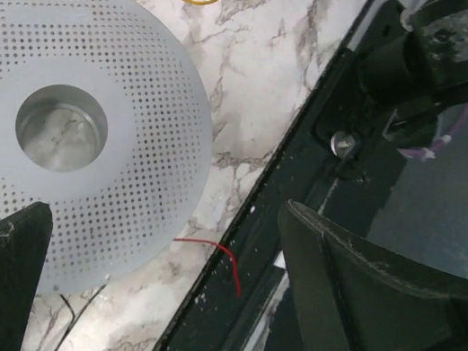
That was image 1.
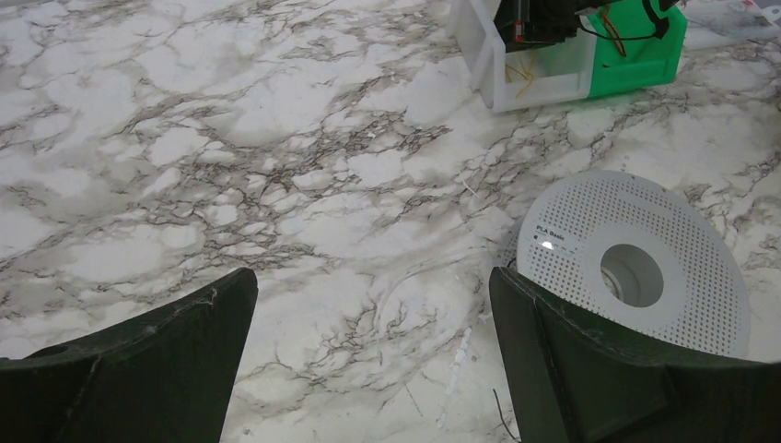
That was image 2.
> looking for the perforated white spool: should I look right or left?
Right
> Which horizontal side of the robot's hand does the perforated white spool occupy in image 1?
Left
